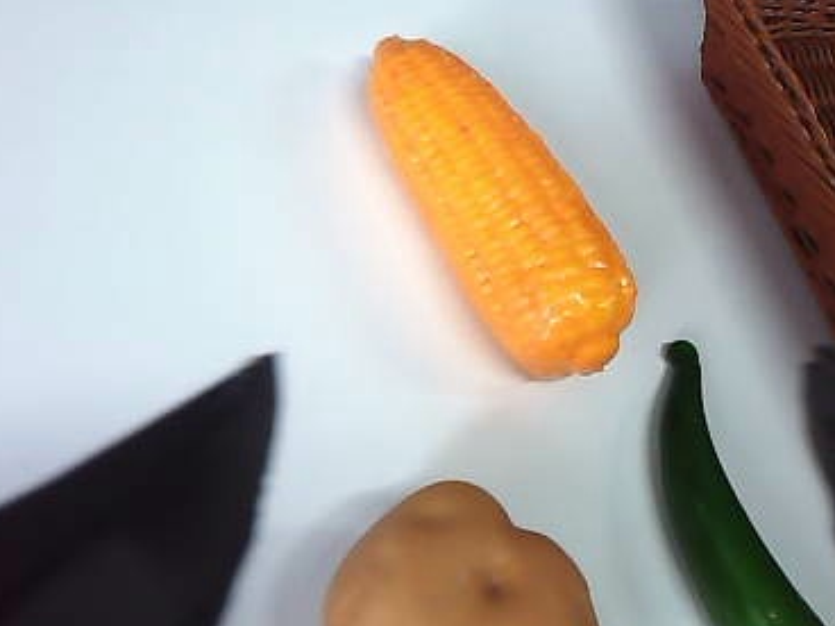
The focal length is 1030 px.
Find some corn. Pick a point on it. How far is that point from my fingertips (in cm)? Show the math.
Where the fingertips would meet: at (545, 386), depth: about 13.3 cm
Corn: at (541, 268), depth: about 31.8 cm
Ahead = object depth - fingertip depth = 31.8 - 13.3 = 18.5 cm
Right of the fingertips: about -0.1 cm
Down from the fingertips: about 0.1 cm
Total distance = sqrt(ahead^2 + right^2 + down^2) = sqrt(18.5^2 + (-0.1)^2 + 0.1^2) = 18.5 cm
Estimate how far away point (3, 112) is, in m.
0.332
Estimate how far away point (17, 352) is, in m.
0.293
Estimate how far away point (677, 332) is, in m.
0.387
